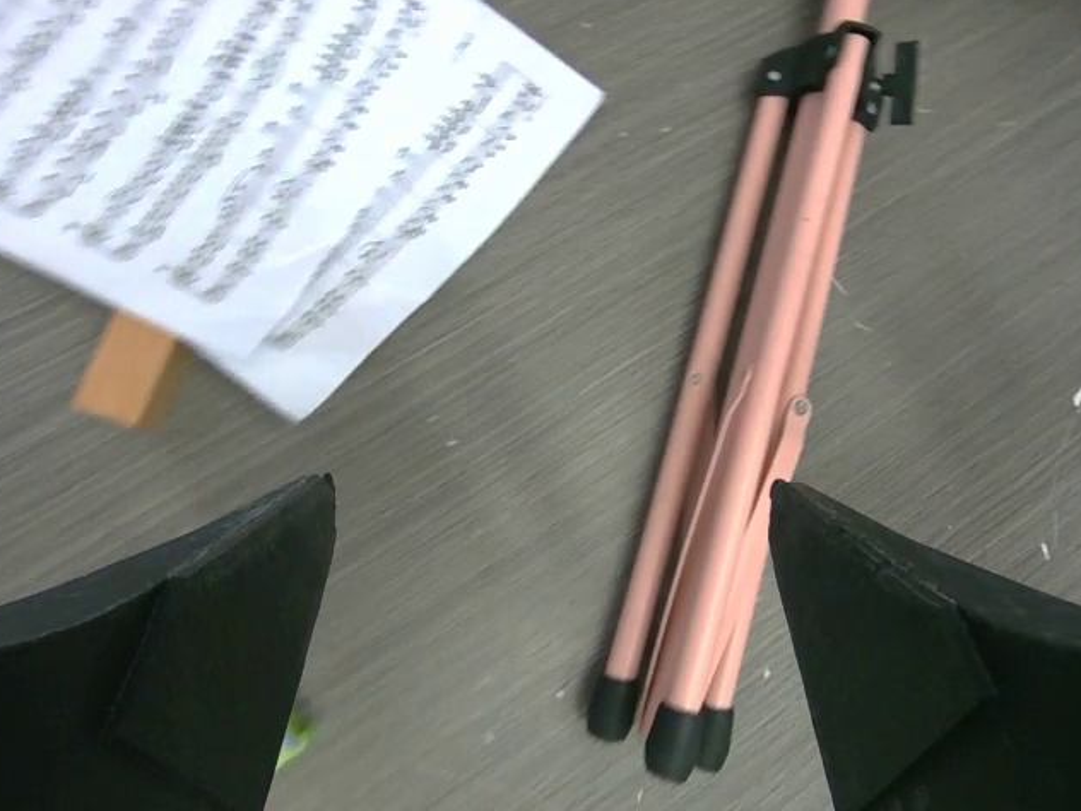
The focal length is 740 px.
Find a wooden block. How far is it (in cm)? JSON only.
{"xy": [132, 372], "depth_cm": 28.2}
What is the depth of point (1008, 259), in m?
0.38
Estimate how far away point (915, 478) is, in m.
0.36
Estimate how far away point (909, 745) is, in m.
0.09
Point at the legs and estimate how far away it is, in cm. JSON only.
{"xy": [744, 420], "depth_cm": 29.8}
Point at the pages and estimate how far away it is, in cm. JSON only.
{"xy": [180, 161], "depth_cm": 31.2}
